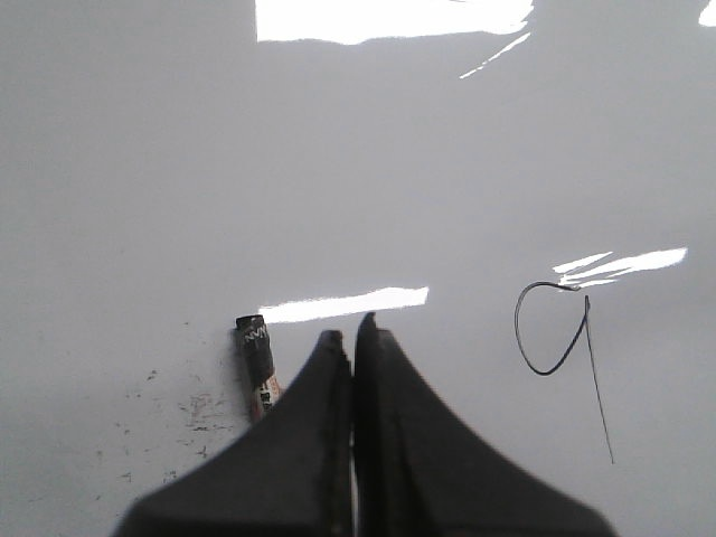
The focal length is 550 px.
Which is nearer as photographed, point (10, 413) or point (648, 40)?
point (10, 413)

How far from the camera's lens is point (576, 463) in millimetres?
439

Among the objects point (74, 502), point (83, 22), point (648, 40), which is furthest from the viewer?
point (648, 40)

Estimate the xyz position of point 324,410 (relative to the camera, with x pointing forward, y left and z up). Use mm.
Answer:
(81, 5, -25)

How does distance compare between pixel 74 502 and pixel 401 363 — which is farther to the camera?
pixel 74 502

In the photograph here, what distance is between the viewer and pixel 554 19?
1.651 ft

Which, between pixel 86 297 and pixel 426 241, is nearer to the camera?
pixel 86 297

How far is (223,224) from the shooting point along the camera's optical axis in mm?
418

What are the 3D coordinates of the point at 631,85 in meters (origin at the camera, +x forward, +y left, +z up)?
(0.510, -0.251, 0.146)

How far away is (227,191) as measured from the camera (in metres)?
0.422

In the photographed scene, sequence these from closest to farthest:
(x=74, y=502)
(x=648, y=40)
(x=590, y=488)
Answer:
1. (x=74, y=502)
2. (x=590, y=488)
3. (x=648, y=40)

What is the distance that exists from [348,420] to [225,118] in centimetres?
37.3

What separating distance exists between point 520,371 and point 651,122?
26.5 centimetres

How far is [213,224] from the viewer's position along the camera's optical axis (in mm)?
417

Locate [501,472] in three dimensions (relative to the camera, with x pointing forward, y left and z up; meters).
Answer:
(0.065, -0.017, -0.027)

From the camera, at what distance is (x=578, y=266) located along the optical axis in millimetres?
469

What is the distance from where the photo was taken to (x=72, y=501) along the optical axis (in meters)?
0.370

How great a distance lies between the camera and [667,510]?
0.444 m

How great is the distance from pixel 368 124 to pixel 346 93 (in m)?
0.032

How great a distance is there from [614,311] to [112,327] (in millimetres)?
398

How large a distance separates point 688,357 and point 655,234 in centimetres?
10.8

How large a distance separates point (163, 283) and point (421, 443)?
36.4cm

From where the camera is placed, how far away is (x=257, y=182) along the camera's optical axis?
428 mm
